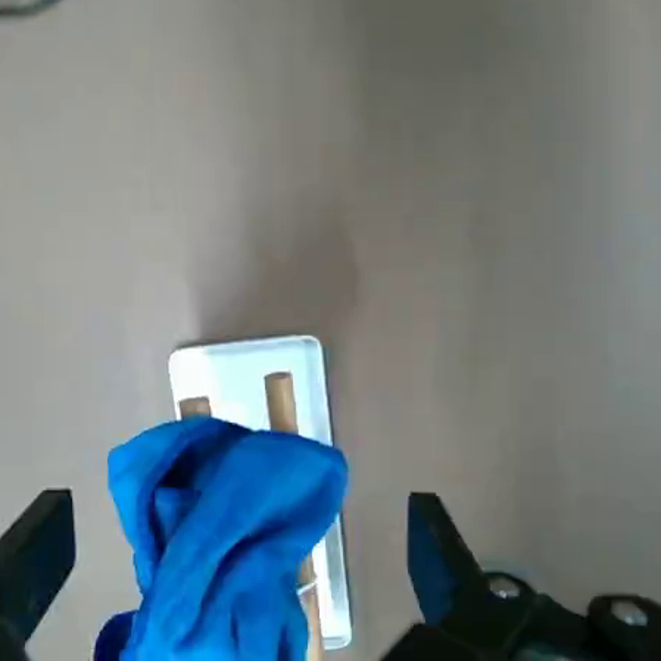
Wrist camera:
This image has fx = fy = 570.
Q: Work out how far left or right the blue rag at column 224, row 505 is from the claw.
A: Left: 1.5 centimetres
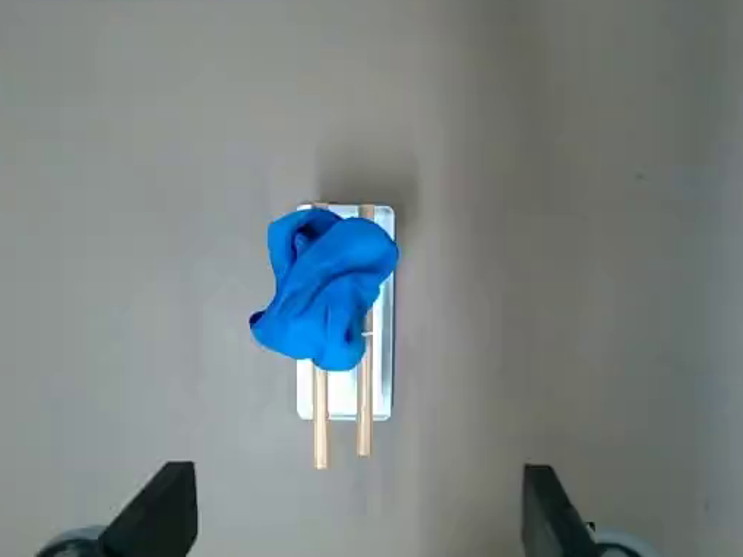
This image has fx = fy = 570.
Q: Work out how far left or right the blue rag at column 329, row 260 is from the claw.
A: Left: 4.8 centimetres
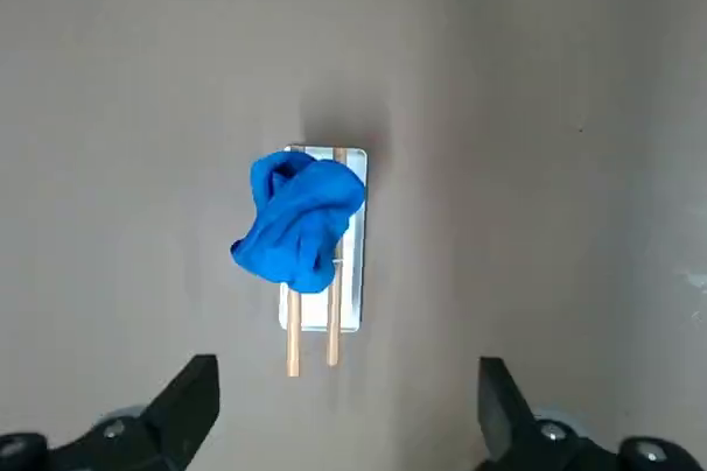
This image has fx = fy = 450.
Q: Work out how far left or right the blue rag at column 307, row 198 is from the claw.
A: Left: 5.8 centimetres
